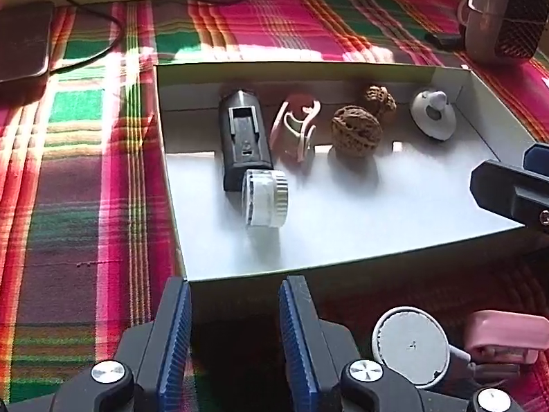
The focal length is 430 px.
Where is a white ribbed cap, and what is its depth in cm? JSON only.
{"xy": [265, 199], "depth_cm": 19.3}
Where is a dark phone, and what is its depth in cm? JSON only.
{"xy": [8, 50], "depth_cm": 29.3}
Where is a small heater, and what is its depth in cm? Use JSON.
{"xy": [510, 7], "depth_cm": 33.1}
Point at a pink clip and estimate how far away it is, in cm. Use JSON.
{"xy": [295, 125], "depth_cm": 25.2}
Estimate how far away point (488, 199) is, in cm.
14.1
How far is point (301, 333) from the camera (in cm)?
9.2
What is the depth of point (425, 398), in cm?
7.1
